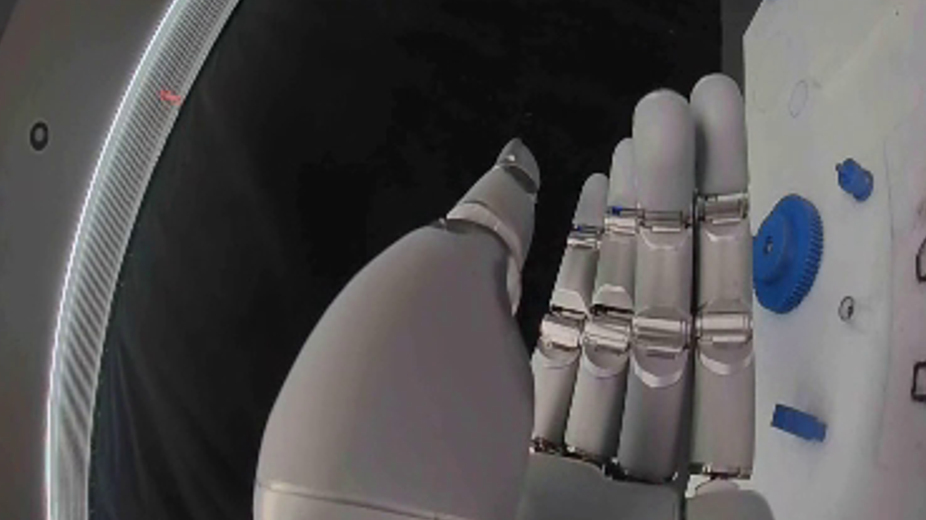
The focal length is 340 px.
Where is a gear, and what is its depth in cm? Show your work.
Location: (784, 252)
Opposite edges: (787, 194), (787, 312)
Size in pixels = 312 - 194 = 118 px
Real size ~ 5.9 cm
Distance = focal length * real size / size in pixels = 340 * 5.9 / 118 = 17.0 cm
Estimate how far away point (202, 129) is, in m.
0.799
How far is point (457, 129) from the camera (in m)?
0.685
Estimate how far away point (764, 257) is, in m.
0.176
